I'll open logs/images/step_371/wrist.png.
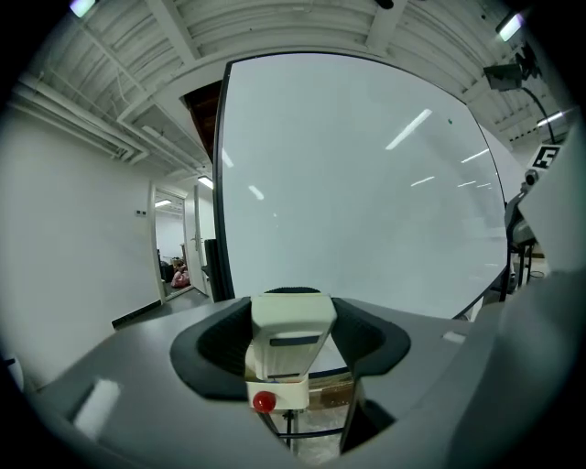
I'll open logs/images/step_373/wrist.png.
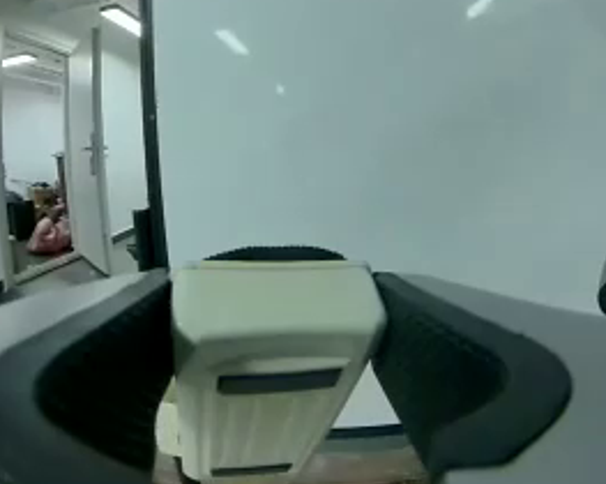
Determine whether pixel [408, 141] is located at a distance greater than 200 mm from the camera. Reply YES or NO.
YES
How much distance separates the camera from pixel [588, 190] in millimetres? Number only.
380
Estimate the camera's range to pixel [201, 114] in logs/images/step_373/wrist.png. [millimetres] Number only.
383
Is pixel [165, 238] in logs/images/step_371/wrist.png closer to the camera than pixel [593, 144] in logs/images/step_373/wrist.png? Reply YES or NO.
NO
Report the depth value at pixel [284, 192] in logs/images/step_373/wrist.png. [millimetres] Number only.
402
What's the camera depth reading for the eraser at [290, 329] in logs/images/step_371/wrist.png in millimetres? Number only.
71
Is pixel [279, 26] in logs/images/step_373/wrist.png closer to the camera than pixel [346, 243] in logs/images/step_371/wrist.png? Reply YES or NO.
NO
